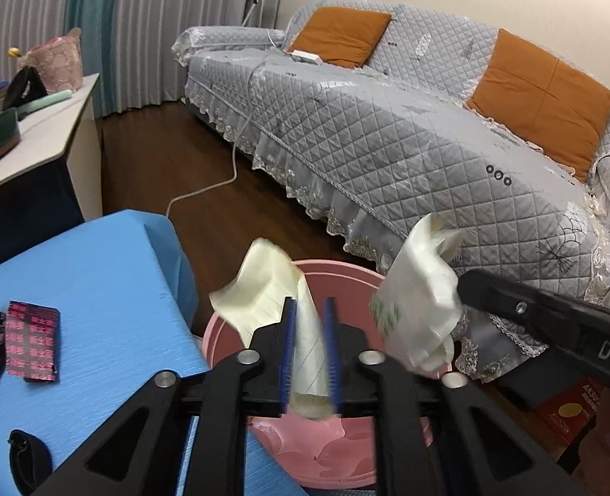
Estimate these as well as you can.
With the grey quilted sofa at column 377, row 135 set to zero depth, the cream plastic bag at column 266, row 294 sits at -13.9 inches.
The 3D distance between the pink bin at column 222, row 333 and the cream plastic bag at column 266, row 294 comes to 5.9 inches.
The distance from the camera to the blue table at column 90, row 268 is 8.5 inches.
